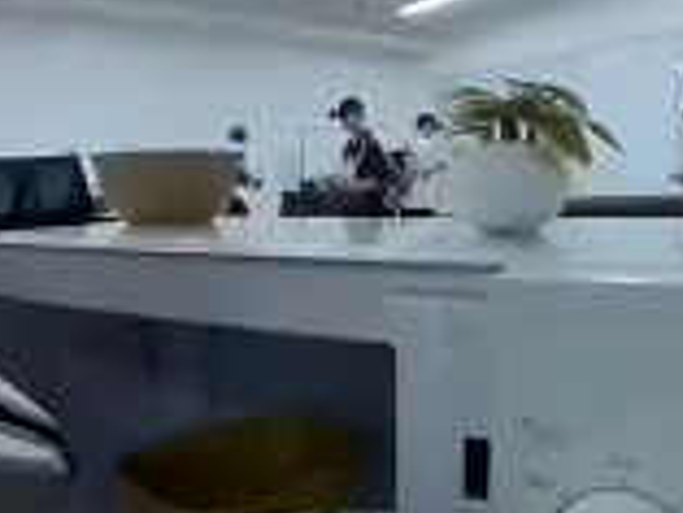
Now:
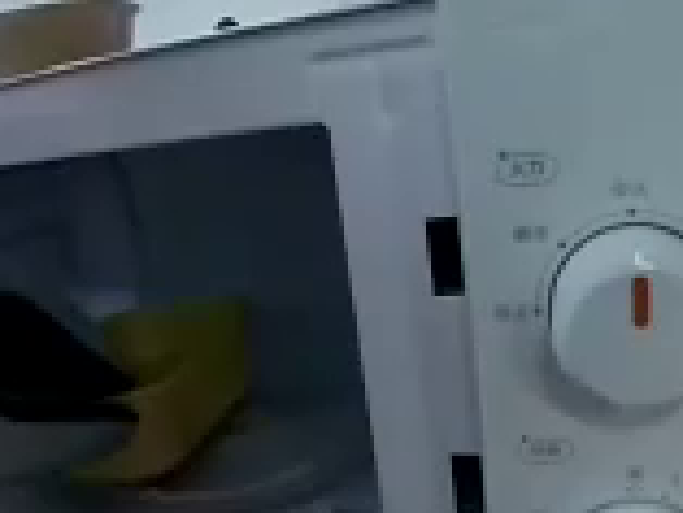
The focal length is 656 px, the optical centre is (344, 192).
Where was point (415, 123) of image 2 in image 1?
[467, 360]
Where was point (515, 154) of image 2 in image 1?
[536, 423]
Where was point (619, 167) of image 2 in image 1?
[617, 445]
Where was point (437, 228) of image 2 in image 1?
[473, 445]
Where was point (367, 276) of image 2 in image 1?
[411, 469]
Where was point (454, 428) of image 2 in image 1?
out of view
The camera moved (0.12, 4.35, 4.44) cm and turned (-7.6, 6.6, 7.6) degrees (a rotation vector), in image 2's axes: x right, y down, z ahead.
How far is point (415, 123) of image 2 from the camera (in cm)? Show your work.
Same point in image 1: (467, 360)
Lens distortion: small
With the camera's turn undone = (467, 360) rotated by (7.6, -6.6, -7.6) degrees = (403, 256)
Shift in y = 256 − 123 = 133 px
Pixels from centre = 256 − 192 = 64 px
Depth = (focal length × move down − pixels from centre × move ahead) ÷ shift = (656 × 4.35 − 64 × 4.44) ÷ 133 = (2853.6 − 284.16) ÷ 133 = 2569.44 ÷ 133 = 19.3 cm
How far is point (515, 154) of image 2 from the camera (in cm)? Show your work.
Same point in image 1: (536, 423)
Lens distortion: too large to triangulate
Depth ≈ 15.0 cm
